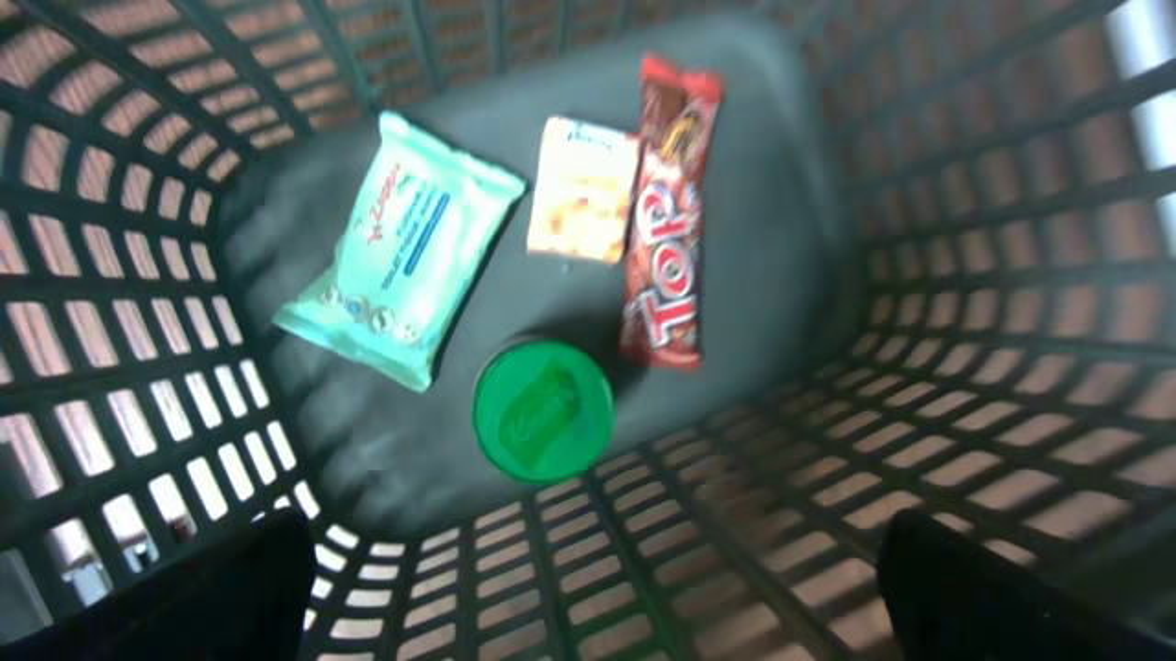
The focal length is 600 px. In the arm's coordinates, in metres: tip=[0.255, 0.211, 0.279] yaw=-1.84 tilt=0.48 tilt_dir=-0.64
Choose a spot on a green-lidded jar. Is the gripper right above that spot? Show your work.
Green-lidded jar: pixel (544, 412)
Going straight down, the gripper lands at: (517, 399)
Offset right in the image ≈ 0.012 m
Offset up in the image ≈ -0.006 m
Image right, in the arm's axes = (cos(yaw), sin(yaw)) = (cos(-1.84), sin(-1.84)) = (-0.266, -0.964)
Image up, in the arm's axes = (-sin(yaw), cos(yaw)) = (0.964, -0.266)
Move = offset right * image right + offset up * image up = 0.012 * (-0.266, -0.964) + (-0.006) * (0.964, -0.266) = (-0.009, -0.010) m
Target = tip + move = (0.255, 0.211) + (-0.009, -0.010) = (0.246, 0.201) m
Length of the move = sqrt((-0.009)^2 + (-0.010)^2) = 0.013 m
Lined up (within 0.02 m)? 0.013 < 0.02, so yes
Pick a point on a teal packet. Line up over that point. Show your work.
Teal packet: pixel (373, 311)
Going straight down, the gripper lands at: (517, 399)
Offset right in the image ≈ -0.072 m
Offset up in the image ≈ 0.039 m
Image right, in the arm's axes = (cos(yaw), sin(yaw)) = (cos(-1.84), sin(-1.84)) = (-0.266, -0.964)
Image up, in the arm's axes = (-sin(yaw), cos(yaw)) = (0.964, -0.266)
Move = offset right * image right + offset up * image up = -0.072 * (-0.266, -0.964) + 0.039 * (0.964, -0.266) = (0.057, 0.059) m
Target = tip + move = (0.255, 0.211) + (0.057, 0.059) = (0.312, 0.270) m
Length of the move = sqrt(0.057^2 + 0.059^2) = 0.082 m
Lined up before moving (within 0.02 m)? 0.082 >= 0.02, so no
